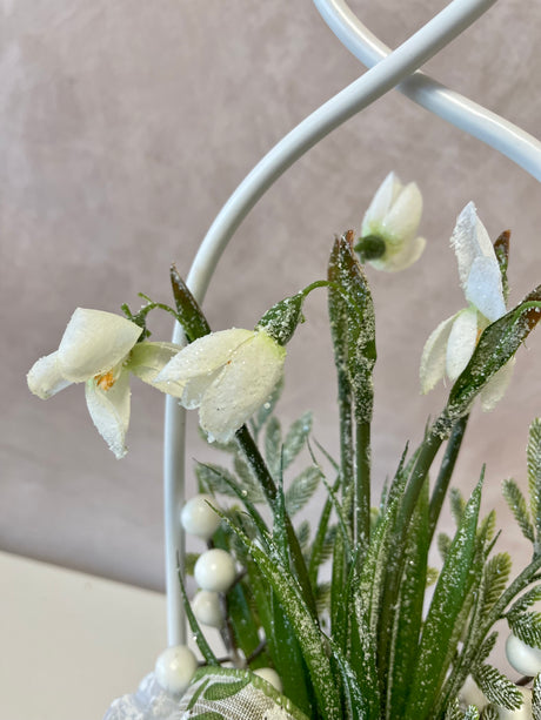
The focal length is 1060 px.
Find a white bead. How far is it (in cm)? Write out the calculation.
Position in the image: (175, 668)
Endpoints: (168, 692), (182, 645)
Size in the image = √((182 - 168)² + (692 - 645)²) = 49 px
Real size ≈ 1.3 cm
Distance = focal length · real size / size in the image = 1060 · 1.3 / 49 = 28.1 cm
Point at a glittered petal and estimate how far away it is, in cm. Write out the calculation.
Position in the image: (241, 387)
Endpoints: (208, 436), (273, 341)
Size in the image = √((273 - 208)² + (436 - 341)²) = 115 px
Real size ≈ 2.5 cm
Distance = focal length · real size / size in the image = 1060 · 2.5 / 115 = 23.0 cm
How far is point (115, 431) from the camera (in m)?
0.242
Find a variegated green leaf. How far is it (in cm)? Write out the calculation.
Position in the image: (445, 613)
Endpoints: (414, 719), (480, 482)
Size in the image = √((480 - 414)² + (719 - 482)²) = 246 px
Real size ≈ 6.1 cm
Distance = focal length · real size / size in the image = 1060 · 6.1 / 246 = 26.3 cm
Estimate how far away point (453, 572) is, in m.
0.261
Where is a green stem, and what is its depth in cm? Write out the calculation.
Position in the image: (401, 543)
Endpoints: (382, 686), (436, 421)
Size in the image = √((436 - 382)² + (686 - 421)²) = 270 px
Real size ≈ 6.7 cm
Distance = focal length · real size / size in the image = 1060 · 6.7 / 270 = 26.3 cm
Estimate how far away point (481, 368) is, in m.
0.238
